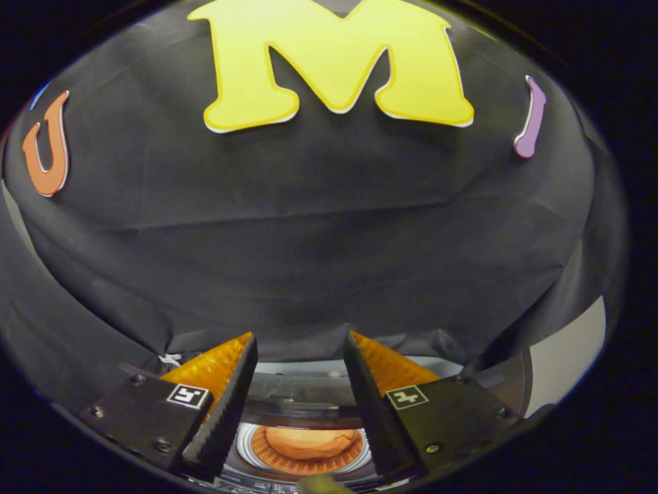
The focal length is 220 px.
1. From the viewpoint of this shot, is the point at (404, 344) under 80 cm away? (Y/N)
N
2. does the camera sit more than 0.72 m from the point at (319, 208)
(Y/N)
N
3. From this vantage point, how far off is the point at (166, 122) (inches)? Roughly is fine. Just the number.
8
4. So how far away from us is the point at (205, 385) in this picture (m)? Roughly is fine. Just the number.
0.07
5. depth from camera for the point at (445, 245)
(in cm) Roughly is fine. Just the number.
49
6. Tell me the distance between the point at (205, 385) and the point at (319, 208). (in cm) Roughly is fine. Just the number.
34
